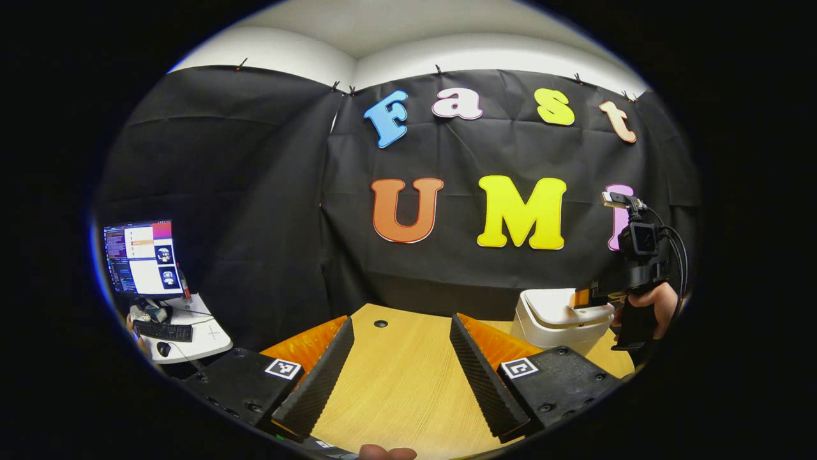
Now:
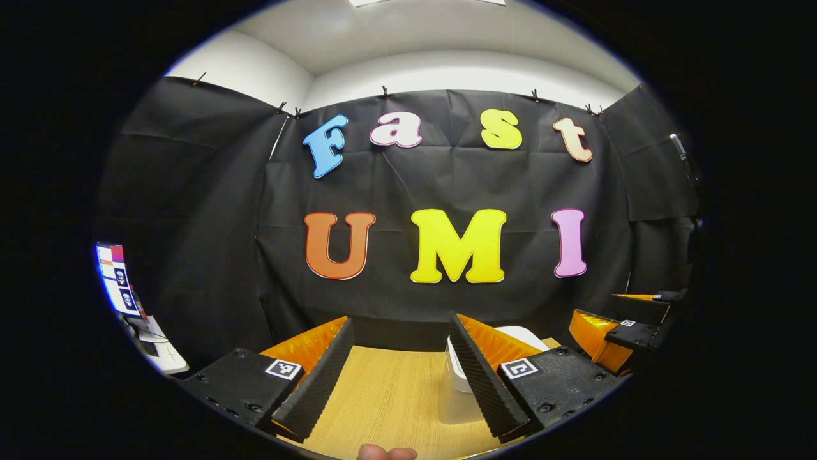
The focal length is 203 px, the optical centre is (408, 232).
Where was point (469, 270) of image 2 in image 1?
[532, 236]
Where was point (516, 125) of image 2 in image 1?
[567, 104]
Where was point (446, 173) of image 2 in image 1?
[509, 143]
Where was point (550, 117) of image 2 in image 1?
[595, 99]
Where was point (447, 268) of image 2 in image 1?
[512, 233]
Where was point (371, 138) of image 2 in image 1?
[434, 111]
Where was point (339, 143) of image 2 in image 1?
[402, 115]
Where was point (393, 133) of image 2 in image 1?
[454, 106]
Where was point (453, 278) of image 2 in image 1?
[517, 243]
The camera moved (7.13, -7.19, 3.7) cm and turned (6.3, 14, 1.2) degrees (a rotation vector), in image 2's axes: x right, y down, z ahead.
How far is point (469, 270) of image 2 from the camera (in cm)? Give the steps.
Match in image 1: (532, 236)
Lens distortion: too large to triangulate
Depth by eye ≈ 72.5 cm
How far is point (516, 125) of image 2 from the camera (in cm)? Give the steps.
Match in image 1: (567, 104)
Lens distortion: too large to triangulate
Depth by eye ≈ 79.0 cm
